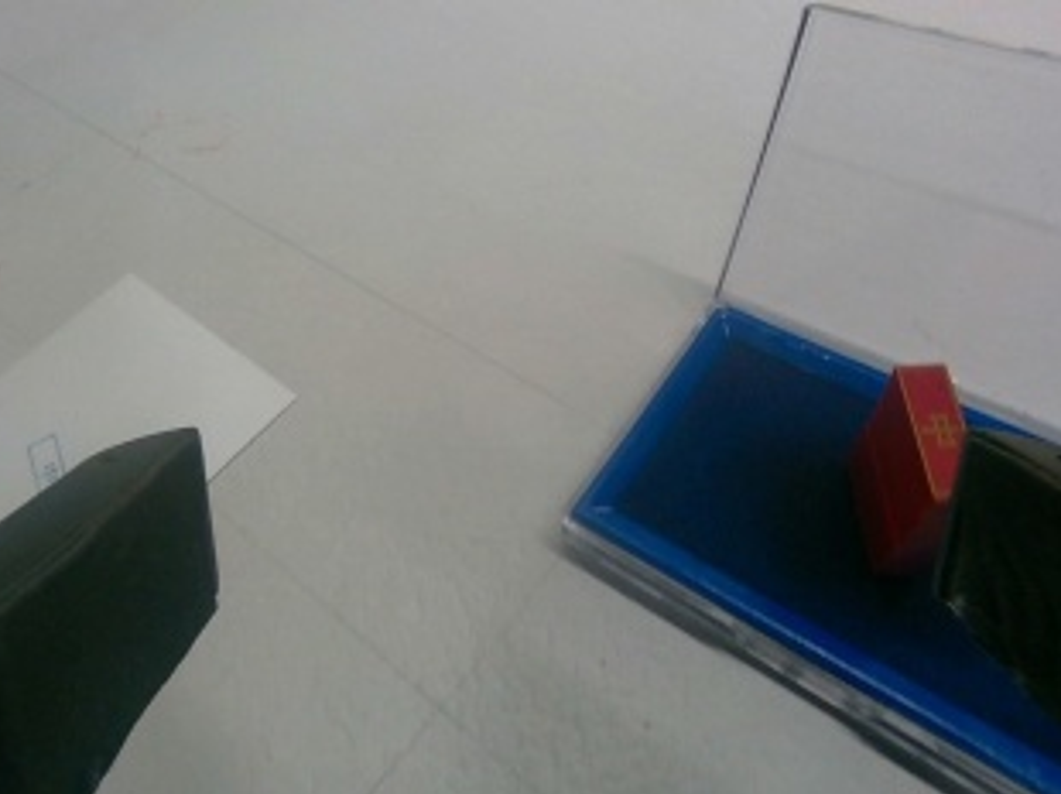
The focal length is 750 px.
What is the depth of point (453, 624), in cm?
20.0
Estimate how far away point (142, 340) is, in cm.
27.4
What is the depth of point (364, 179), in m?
0.307
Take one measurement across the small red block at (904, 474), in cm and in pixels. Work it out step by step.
True size ≈ 4.9 cm
Edges: (885, 571), (926, 363)
Apparent size = sqrt((926 - 885)^2 + (571 - 363)^2) = 212 px
